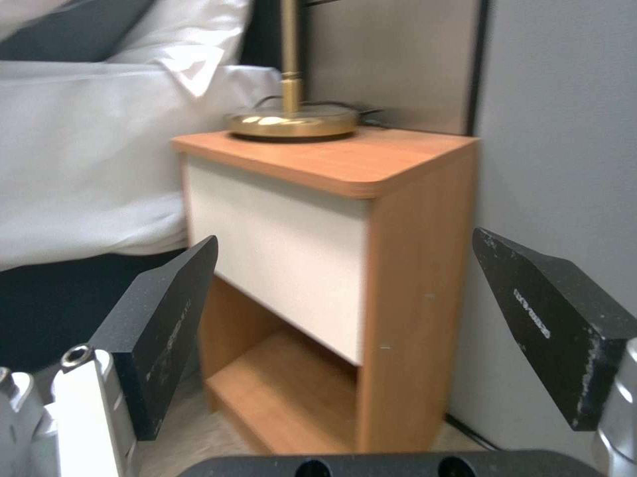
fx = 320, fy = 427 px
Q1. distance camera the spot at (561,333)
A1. Around 8.4 cm.

